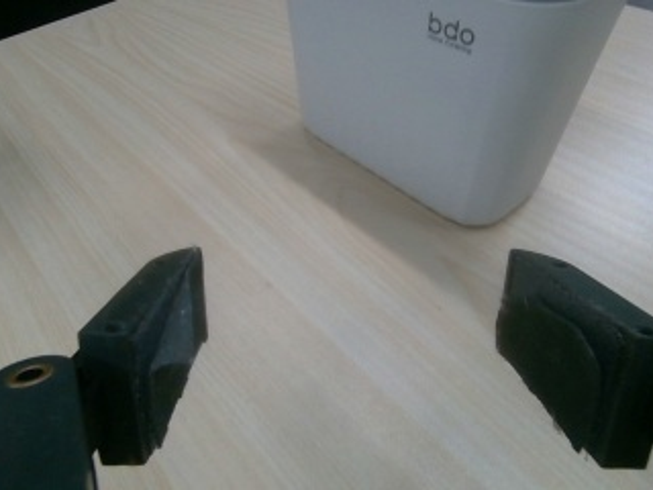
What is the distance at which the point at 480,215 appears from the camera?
21.7cm

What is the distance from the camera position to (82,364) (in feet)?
0.213

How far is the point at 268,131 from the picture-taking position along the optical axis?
0.941 feet

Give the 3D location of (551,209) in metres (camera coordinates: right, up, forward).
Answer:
(0.118, 0.019, 0.236)

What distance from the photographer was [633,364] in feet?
0.219

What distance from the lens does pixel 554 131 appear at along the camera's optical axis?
0.201 m

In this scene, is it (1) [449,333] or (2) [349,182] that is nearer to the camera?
(1) [449,333]

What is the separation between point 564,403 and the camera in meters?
0.079

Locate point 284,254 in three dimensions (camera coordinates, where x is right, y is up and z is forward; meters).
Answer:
(-0.021, -0.005, 0.221)

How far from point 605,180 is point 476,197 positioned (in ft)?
0.310

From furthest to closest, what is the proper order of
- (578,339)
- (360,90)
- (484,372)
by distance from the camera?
1. (360,90)
2. (484,372)
3. (578,339)

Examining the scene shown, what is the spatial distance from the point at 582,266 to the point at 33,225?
0.936 feet

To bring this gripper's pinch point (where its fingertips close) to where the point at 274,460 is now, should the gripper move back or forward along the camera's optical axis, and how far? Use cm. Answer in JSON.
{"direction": "forward", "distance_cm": 4.8}

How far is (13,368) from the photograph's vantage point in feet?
0.205

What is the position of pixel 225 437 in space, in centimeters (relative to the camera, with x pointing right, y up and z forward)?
(-3.8, -7.3, 16.6)

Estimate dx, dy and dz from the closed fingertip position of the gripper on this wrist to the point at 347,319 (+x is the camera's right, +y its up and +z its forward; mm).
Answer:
(4, -26, 84)

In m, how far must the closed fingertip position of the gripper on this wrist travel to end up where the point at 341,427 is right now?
0.083

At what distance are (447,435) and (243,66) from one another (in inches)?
11.70

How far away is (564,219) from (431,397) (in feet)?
0.402

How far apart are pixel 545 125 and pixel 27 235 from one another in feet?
0.860

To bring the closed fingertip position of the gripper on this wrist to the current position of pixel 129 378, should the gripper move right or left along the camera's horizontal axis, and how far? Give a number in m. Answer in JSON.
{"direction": "left", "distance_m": 0.034}

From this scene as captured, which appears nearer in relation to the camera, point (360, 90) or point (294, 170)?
point (360, 90)

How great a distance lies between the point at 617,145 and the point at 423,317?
0.571ft

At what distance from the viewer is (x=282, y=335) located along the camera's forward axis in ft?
0.633

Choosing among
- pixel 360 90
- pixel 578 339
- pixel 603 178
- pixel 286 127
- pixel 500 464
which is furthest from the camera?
pixel 286 127

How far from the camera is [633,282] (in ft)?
0.674

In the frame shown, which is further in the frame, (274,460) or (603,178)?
(603,178)
